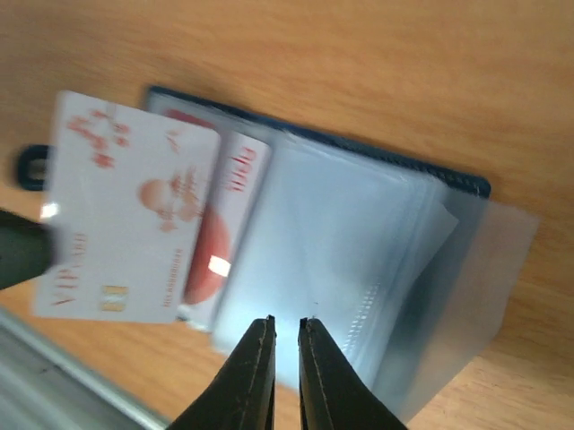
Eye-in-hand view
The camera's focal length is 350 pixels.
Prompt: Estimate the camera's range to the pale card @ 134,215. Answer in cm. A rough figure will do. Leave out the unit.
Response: 14

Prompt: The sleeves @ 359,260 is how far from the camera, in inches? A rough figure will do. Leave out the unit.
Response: 5

